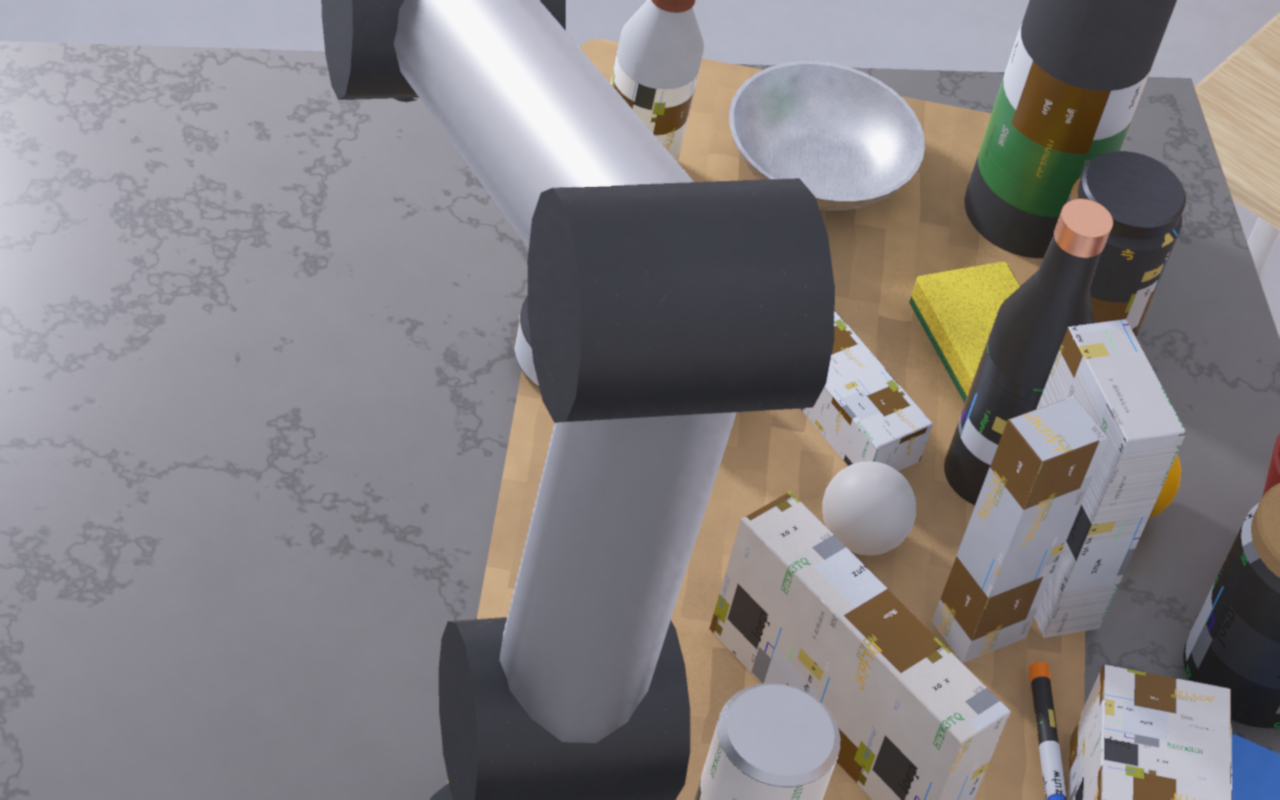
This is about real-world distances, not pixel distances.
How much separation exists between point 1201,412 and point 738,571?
0.398 m

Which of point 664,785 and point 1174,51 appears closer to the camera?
point 664,785

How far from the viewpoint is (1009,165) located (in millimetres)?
2027

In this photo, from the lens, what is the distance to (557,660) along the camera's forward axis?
145.6 centimetres

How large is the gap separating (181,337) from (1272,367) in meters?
0.714

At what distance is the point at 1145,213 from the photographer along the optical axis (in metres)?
1.930

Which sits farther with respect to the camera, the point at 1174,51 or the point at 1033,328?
the point at 1174,51

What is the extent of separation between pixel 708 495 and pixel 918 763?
0.381 metres

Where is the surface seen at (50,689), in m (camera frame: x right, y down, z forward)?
(-0.329, 0.162, 1.727)

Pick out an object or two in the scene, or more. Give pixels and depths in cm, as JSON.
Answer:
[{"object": "ball", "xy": [869, 508], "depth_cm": 184.0}, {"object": "bowl", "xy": [827, 132], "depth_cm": 211.7}]

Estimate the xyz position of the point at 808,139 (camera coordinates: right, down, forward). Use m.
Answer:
(0.115, -0.178, 2.109)

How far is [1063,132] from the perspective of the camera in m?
1.987

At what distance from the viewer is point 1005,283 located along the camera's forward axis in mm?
2017

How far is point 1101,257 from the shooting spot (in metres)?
1.945

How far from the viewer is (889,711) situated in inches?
67.31

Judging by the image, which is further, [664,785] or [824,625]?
[824,625]

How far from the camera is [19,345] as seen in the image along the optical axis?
74.32 inches

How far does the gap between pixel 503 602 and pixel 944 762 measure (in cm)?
28.8
